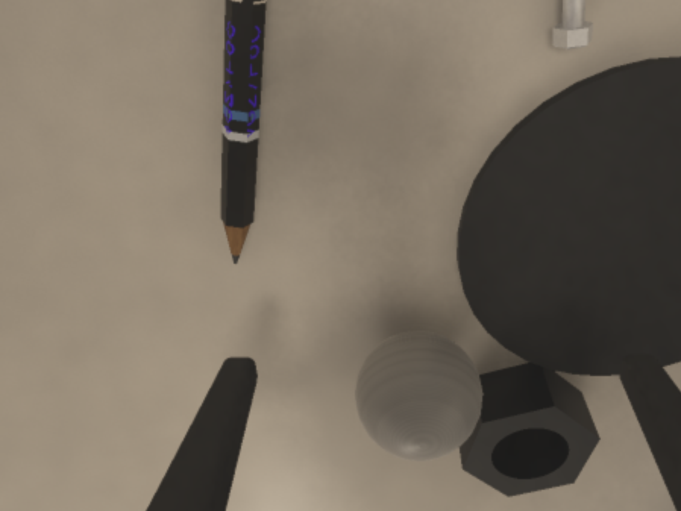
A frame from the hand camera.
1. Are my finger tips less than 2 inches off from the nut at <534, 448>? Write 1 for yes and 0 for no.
0
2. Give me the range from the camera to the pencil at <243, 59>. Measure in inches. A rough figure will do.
5 inches.
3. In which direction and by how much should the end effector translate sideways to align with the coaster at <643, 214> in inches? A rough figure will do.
Probably 2 inches to the right.
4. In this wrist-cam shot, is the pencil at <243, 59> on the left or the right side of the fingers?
Left, as far as I can tell.
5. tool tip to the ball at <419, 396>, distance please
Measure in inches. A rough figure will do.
approx 1 inch
